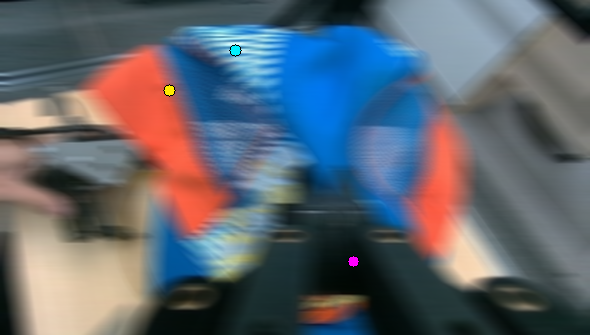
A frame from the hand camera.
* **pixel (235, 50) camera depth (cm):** 11.0
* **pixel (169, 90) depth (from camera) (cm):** 13.6
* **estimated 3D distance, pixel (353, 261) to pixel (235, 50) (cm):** 8.2
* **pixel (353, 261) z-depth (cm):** 8.1
